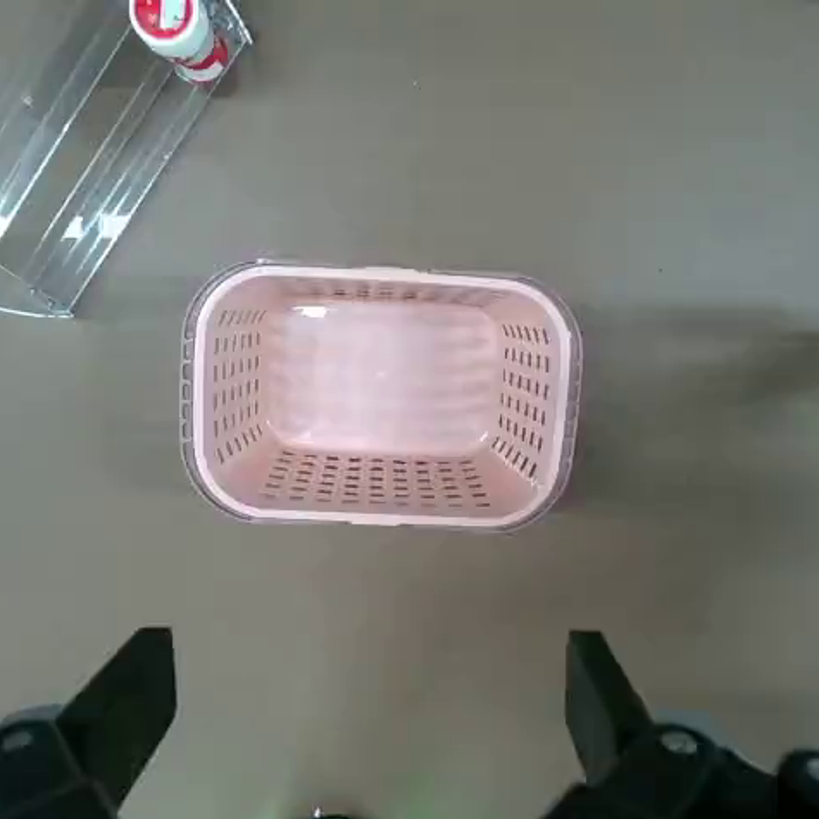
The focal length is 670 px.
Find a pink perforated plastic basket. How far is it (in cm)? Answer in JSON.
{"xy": [383, 399], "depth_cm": 67.7}
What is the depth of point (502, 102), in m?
0.639
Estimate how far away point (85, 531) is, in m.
0.691
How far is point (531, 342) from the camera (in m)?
0.567
